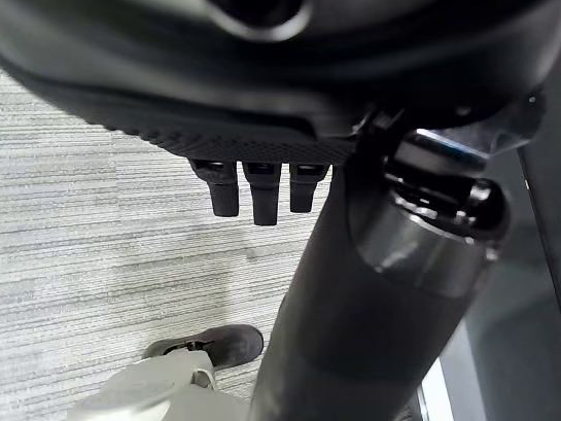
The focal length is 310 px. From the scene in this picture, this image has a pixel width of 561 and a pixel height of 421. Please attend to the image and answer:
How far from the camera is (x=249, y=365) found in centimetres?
58.6

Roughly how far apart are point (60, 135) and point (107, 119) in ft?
2.18

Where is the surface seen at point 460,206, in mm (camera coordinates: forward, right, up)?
(63, 38, 1)

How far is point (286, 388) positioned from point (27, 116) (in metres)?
0.72

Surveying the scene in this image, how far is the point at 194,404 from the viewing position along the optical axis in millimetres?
206

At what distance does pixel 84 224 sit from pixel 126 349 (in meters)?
0.23

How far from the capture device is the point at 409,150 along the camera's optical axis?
0.207 ft

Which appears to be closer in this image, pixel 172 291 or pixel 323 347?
pixel 323 347

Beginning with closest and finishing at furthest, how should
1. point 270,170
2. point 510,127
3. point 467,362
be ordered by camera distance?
point 510,127 → point 270,170 → point 467,362

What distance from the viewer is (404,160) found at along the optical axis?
0.212ft

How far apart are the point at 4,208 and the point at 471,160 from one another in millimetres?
718

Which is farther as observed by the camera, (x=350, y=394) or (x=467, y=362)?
(x=467, y=362)

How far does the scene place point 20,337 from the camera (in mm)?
535

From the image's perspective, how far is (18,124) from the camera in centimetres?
59.9

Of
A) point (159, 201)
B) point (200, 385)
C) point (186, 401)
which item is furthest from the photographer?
point (159, 201)

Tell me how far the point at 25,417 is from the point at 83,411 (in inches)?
17.22

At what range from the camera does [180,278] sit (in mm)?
597

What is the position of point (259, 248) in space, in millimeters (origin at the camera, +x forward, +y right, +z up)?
(634, -41, -78)

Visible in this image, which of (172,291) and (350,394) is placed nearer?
(350,394)

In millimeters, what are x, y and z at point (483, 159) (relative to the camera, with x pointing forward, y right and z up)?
(61, 41, 10)

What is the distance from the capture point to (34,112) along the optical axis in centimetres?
60.8

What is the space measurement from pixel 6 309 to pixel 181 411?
20.25 inches

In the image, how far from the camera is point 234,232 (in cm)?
63.1
